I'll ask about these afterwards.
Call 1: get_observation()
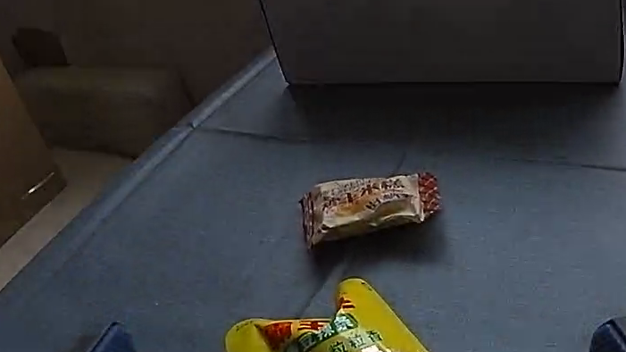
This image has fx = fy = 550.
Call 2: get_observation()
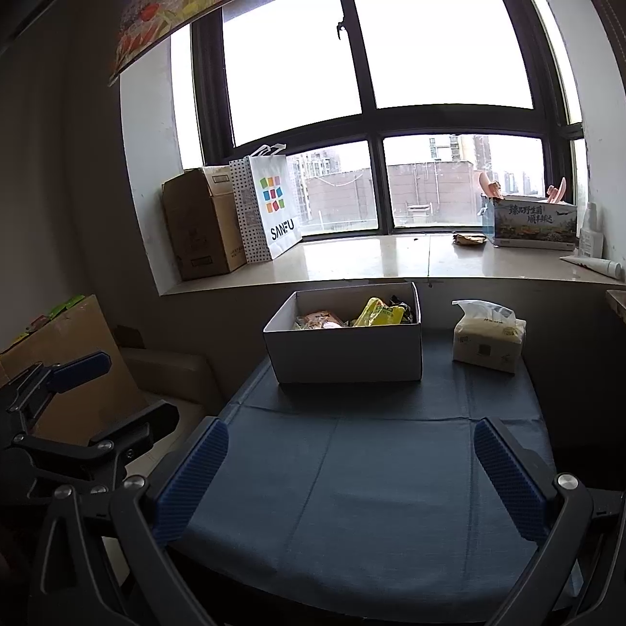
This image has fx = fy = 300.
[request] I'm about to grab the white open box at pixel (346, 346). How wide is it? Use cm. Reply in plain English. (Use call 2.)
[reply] The physical width of the white open box at pixel (346, 346) comes out to 28.8 cm.
